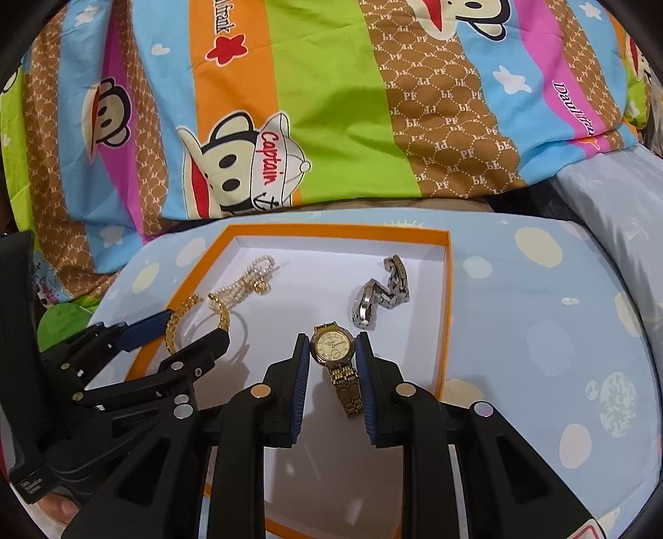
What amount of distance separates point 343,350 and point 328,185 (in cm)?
26.0

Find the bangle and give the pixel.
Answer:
(172, 328)

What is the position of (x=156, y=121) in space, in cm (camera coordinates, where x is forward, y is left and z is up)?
(32.6, 33.1, 29.6)

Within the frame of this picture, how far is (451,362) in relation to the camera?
0.139 metres

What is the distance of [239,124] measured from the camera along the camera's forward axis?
0.311m

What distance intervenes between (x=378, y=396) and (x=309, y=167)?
32.8 centimetres

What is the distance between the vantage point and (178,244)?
1.012 ft

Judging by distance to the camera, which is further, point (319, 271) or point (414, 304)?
point (319, 271)

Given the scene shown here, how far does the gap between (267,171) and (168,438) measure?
346 mm

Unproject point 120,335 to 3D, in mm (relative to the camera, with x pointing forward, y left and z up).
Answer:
(129, 148, -39)

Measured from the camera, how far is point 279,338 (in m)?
0.178

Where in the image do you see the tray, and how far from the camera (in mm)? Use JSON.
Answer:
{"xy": [446, 307], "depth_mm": 149}

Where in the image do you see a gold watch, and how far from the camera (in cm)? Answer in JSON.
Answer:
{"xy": [332, 346], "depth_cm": 11.5}

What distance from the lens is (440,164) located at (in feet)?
0.912

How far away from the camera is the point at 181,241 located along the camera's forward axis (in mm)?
309

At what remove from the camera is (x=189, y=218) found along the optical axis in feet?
1.223

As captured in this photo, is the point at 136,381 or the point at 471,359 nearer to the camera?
the point at 136,381

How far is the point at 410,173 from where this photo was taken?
0.984 ft

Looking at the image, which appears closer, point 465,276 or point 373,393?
point 373,393

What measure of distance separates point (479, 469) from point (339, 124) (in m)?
0.365
